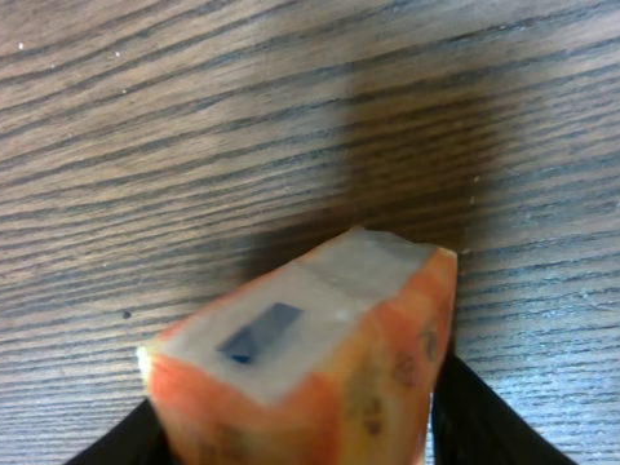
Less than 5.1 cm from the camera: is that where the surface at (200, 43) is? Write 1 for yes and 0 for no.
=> 0
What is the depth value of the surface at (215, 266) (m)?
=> 0.100 m.
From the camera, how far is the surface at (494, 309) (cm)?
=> 8.8 cm.
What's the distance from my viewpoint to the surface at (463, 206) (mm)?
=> 82 mm.
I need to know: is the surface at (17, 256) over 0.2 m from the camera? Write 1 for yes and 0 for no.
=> 0
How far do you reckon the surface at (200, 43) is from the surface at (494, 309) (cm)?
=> 8.1 cm.
